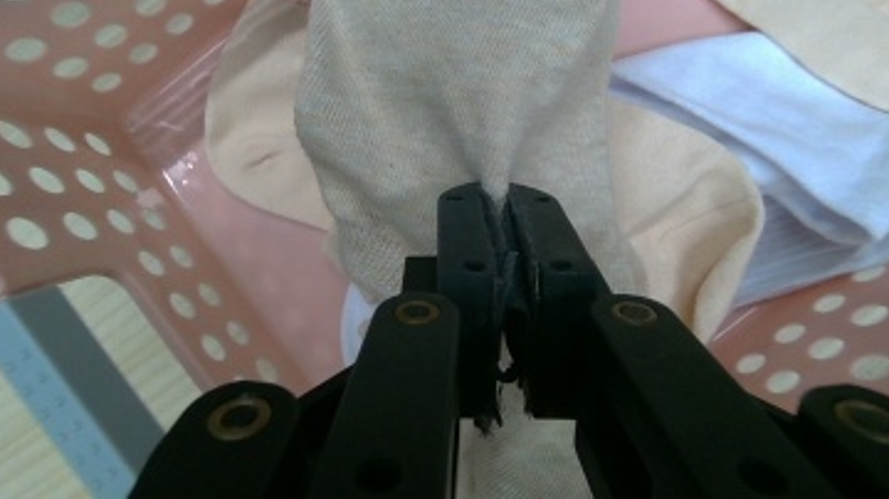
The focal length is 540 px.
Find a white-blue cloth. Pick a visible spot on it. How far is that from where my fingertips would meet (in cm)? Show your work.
Where the fingertips would meet: at (492, 238), depth ≈ 11.4 cm
White-blue cloth: at (860, 171), depth ≈ 15.1 cm
Forward = object depth - fingertip depth = 15.1 - 11.4 = 3.7 cm
Right of the fingertips ≈ 10.8 cm
Down from the fingertips ≈ -1.6 cm
Distance = sqrt(forward^2 + right^2 + down^2) = sqrt(3.7^2 + 10.8^2 + (-1.6)^2) = 11.5 cm
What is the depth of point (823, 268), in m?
0.165
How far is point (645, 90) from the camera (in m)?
0.166
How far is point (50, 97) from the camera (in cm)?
15.6
